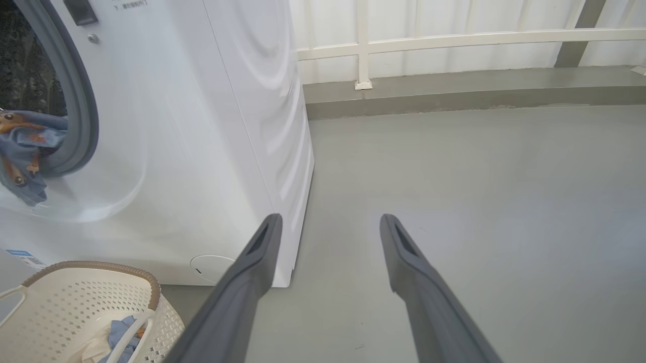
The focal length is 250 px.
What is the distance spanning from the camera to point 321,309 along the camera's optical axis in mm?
420

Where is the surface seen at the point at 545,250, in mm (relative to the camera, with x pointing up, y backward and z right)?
(-130, -442, 413)

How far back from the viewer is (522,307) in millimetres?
377

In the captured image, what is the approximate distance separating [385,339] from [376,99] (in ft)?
2.451

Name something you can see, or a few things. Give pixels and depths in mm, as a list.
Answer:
- washing machine (202, 125): 231 mm

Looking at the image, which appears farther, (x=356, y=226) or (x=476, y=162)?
(x=476, y=162)

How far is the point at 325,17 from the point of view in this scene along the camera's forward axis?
32.82 inches

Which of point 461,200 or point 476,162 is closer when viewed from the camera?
point 461,200

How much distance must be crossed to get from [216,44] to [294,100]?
11.01 inches

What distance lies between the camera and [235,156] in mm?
260

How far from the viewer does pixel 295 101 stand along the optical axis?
20.01 inches

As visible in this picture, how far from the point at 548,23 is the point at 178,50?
117.7cm

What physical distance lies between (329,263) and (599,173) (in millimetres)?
687

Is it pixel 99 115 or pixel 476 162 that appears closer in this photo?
pixel 99 115

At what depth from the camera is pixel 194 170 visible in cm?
26.8

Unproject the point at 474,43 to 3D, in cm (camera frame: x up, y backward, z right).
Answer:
(46.6, -82.4, 51.8)

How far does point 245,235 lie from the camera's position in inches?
13.37

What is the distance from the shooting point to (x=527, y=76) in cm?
89.3
